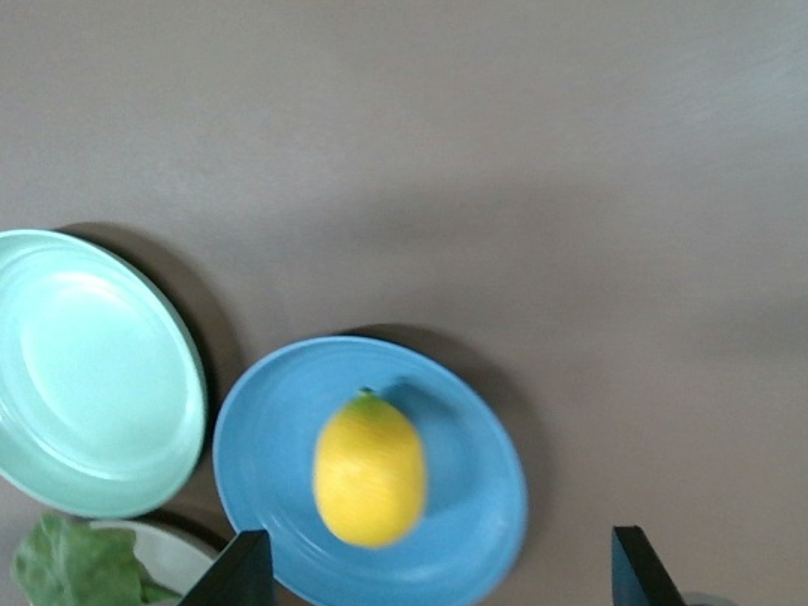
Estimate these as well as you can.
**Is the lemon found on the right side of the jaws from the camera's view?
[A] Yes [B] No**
[B]

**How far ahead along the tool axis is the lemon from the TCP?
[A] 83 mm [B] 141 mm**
[B]

